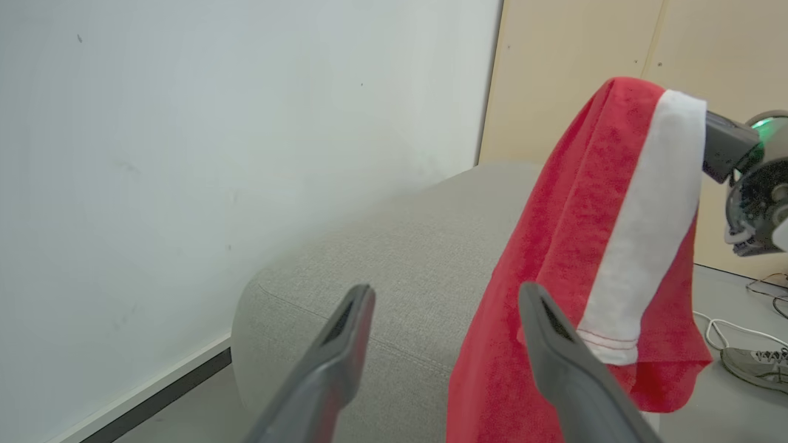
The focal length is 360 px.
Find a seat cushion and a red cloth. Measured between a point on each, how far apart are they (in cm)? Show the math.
Seat cushion: pixel (419, 248), depth ≈ 54.7 cm
Red cloth: pixel (587, 230), depth ≈ 20.4 cm
Offset across the image ≈ 11.4 cm
Depth offset = 54.7 − 20.4 = 34.3 cm
Straight-line distance = √(offset across the image² + depth offset²) = √(11.4² + 34.3²) = 36.1 cm
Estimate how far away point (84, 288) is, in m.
0.495
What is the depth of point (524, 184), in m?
0.876
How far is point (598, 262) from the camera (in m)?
0.204
